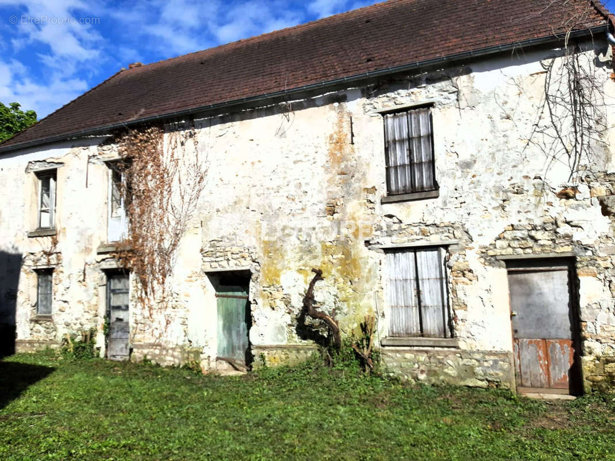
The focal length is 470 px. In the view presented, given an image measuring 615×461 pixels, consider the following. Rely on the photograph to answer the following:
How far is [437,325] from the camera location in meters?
7.99

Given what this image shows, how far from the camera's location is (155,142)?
10609mm

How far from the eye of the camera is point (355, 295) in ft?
28.0

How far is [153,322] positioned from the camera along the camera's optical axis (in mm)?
10227

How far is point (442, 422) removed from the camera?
6.07 metres

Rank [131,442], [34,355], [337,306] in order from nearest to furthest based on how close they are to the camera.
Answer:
1. [131,442]
2. [337,306]
3. [34,355]

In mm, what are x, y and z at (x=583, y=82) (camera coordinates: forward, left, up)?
(7453, -4421, 2377)

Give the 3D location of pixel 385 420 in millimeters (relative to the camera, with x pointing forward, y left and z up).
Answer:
(6152, -1029, -2518)

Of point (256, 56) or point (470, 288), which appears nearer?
point (470, 288)

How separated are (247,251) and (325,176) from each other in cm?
222

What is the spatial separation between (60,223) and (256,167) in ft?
18.3

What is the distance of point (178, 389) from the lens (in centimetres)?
797

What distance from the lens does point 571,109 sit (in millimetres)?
7469

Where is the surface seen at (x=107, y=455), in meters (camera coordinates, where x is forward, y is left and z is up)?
(5.08, 2.18, -2.46)

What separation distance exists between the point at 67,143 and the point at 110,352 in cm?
530

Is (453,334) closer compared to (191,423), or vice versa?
(191,423)

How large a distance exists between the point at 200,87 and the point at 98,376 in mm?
6843

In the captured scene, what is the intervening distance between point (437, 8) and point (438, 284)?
6.16 m

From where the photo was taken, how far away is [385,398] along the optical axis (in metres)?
7.12

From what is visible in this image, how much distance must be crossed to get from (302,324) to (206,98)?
549 centimetres

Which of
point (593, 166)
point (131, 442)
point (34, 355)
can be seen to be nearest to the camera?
point (131, 442)

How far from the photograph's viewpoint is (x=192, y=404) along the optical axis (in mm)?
7102

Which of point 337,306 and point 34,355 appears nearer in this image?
point 337,306
